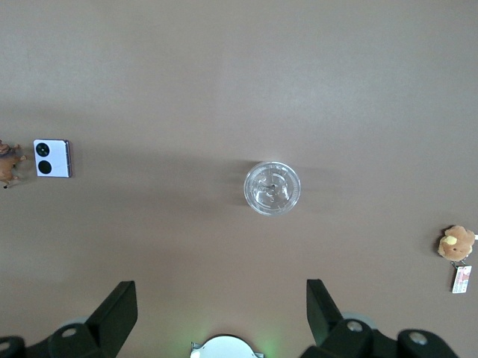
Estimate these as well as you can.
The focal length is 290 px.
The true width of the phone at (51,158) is 8.1 cm.
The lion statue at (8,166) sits 63.6 cm from the camera.
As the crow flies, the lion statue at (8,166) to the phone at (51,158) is 9.4 cm.
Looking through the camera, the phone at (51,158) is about 64.4 cm away.
